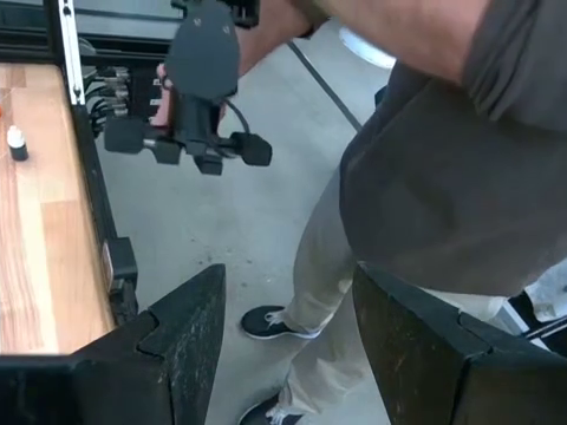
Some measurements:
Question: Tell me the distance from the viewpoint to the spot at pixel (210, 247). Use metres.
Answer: 1.52

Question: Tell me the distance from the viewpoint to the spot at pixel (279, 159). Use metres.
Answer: 2.03

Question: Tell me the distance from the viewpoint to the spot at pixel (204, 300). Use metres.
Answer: 0.08

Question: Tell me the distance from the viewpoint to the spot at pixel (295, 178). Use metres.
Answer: 1.97

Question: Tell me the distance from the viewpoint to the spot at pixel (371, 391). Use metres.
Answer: 1.32

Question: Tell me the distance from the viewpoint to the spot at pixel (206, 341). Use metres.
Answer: 0.08

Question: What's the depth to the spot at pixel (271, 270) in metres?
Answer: 1.55

